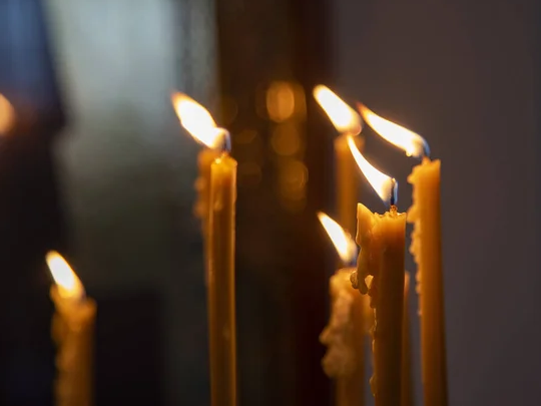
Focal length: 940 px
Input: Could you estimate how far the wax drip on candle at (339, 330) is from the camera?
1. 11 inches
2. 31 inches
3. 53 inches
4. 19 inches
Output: 1
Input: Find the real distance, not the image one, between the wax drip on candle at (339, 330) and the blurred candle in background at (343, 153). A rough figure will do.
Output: 3 inches.
